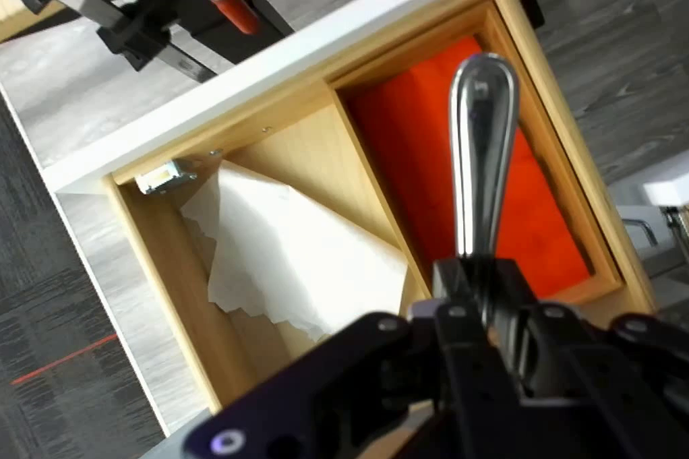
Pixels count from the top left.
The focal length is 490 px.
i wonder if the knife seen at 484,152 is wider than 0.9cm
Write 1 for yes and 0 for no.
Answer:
1
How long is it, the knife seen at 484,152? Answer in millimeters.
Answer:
64
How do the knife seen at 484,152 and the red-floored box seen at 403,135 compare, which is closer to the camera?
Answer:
knife
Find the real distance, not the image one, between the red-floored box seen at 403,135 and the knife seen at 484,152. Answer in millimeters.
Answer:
319
